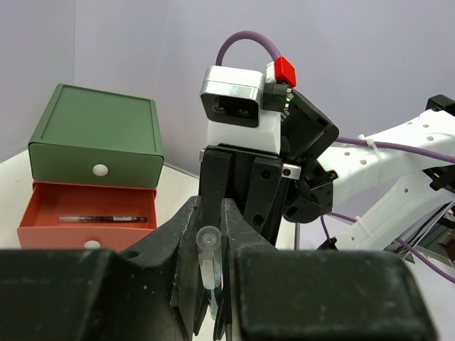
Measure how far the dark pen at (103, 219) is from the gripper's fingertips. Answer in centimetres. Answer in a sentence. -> The fingertips are 39.1 cm from the dark pen at (103, 219).
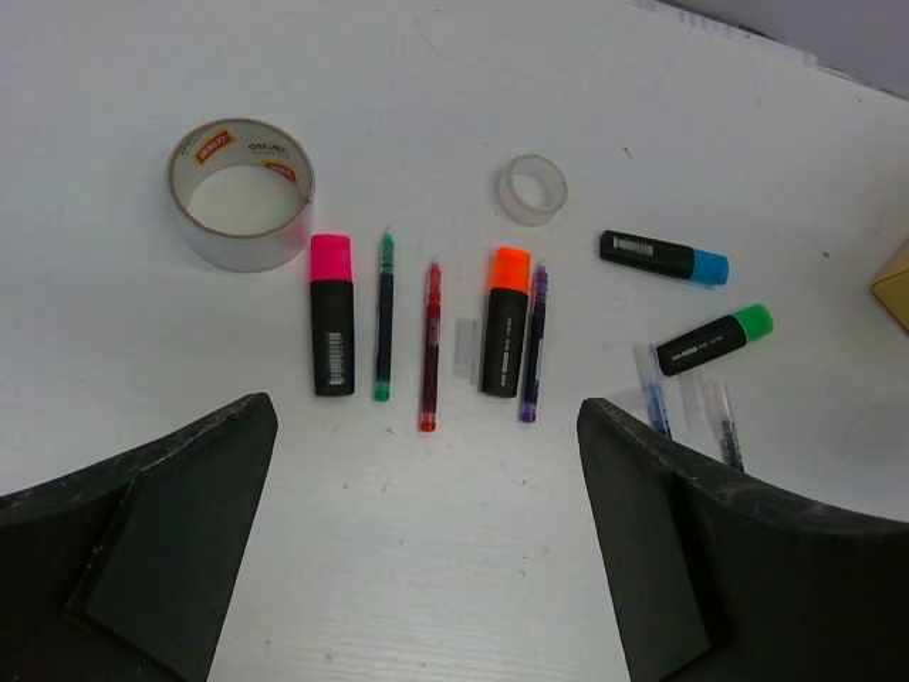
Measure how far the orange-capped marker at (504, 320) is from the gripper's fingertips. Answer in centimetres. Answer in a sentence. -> The fingertips are 23.5 cm from the orange-capped marker at (504, 320).
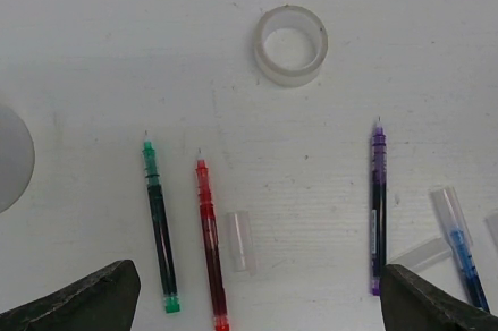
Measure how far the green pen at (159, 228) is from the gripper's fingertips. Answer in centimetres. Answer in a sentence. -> The fingertips are 16.1 cm from the green pen at (159, 228).
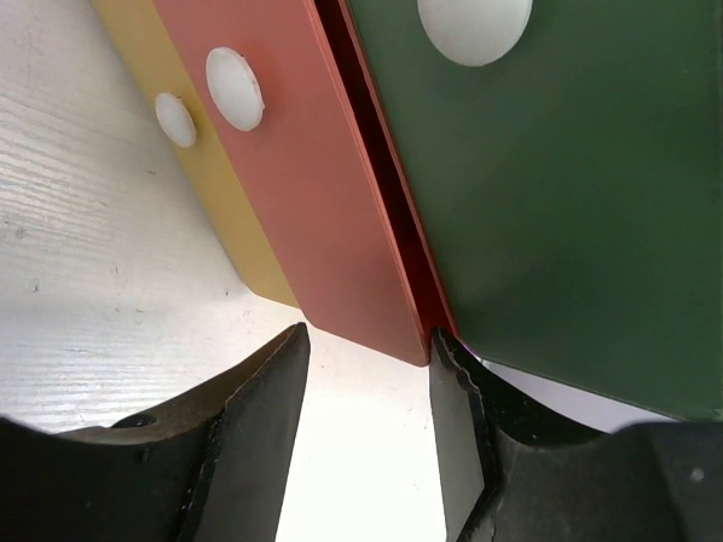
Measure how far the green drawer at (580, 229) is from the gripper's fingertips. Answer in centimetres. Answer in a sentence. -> The fingertips are 7.8 cm from the green drawer at (580, 229).
